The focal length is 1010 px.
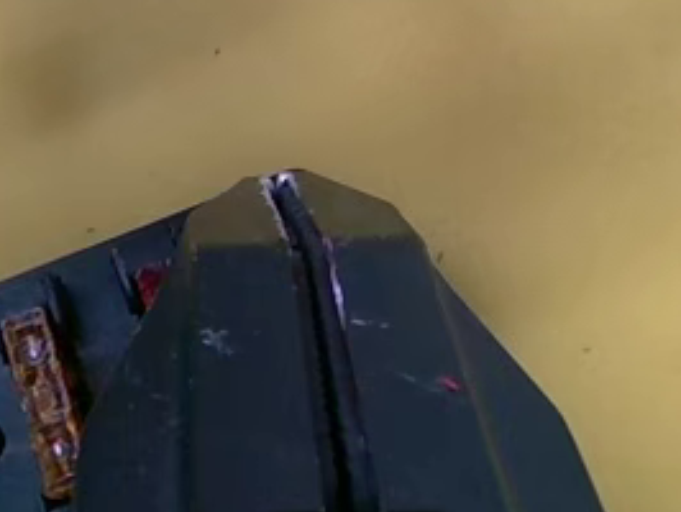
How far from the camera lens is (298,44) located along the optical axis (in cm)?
16.0

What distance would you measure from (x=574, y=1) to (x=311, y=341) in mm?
105

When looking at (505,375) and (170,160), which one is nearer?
(505,375)

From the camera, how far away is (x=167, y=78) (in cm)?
16.1

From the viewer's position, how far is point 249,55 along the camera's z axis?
0.16 m

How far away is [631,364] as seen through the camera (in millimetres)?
138

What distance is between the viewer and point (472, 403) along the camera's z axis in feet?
0.22

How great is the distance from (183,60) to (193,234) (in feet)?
0.28

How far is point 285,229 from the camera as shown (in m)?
0.09

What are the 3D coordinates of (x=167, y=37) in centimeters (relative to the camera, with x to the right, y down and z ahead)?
(-2.9, -3.6, 16.4)

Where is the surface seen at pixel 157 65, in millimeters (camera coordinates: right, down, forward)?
(-30, -31, 162)

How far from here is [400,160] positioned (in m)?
0.15

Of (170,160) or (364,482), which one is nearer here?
(364,482)

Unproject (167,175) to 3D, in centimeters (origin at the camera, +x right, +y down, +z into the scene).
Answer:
(-2.7, -1.2, 15.5)

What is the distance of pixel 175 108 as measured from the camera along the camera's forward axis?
0.520 feet

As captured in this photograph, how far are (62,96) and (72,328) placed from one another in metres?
0.06

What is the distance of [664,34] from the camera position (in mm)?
155

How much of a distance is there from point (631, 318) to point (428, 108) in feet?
0.13
